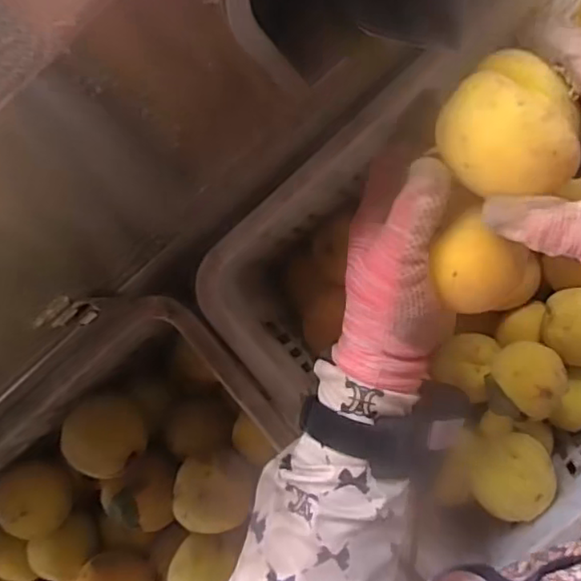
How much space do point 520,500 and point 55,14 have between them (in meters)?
0.453

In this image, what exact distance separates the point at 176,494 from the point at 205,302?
7.66 inches

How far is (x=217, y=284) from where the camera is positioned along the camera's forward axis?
0.510 metres

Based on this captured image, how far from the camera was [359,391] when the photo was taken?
1.113ft

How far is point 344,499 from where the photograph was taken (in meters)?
0.339

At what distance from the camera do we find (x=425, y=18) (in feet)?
1.256

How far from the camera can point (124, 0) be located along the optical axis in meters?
0.230

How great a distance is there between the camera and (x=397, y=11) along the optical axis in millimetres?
381

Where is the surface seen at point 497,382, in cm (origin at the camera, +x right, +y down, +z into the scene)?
(17.5, 7.8, 49.8)

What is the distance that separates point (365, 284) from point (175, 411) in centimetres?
36.0

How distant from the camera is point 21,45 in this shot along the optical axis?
226 mm

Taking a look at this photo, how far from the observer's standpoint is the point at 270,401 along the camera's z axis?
49.9 cm

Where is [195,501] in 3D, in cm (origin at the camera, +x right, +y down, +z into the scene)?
(-8.1, 19.0, 57.1)

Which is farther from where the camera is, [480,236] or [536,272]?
[536,272]

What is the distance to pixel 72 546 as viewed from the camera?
647mm

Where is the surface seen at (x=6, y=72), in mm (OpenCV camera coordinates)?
(-93, -73, 229)

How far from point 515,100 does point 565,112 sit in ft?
0.098

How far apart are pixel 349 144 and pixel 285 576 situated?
1.011 ft

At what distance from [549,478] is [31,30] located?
0.457 meters
